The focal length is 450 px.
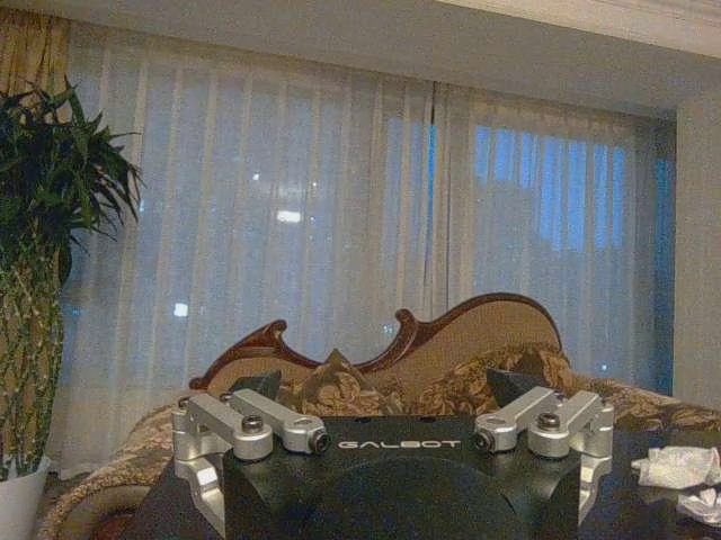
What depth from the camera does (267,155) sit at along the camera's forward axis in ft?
8.45

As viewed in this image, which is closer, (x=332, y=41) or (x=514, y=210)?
(x=332, y=41)

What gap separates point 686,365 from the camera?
2.40 meters

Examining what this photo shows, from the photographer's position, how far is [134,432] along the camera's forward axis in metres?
1.29

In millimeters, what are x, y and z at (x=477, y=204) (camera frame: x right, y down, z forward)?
(738, -462, 2853)

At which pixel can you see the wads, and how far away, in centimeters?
[682,466], 57.2 centimeters

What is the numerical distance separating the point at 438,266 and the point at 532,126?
1177 mm

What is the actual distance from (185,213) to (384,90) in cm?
140.1

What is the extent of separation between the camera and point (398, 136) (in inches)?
107.59

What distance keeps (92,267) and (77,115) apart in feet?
2.98

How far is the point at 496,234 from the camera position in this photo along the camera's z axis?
2.87 metres

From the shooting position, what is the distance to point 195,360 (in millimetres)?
2454

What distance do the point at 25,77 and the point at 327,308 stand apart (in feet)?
6.37

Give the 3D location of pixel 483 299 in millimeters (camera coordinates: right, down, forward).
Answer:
(581, 115, 2122)

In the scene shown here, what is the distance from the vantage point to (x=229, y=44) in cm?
234.8

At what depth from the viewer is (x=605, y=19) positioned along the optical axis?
197.0cm

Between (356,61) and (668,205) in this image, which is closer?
(356,61)
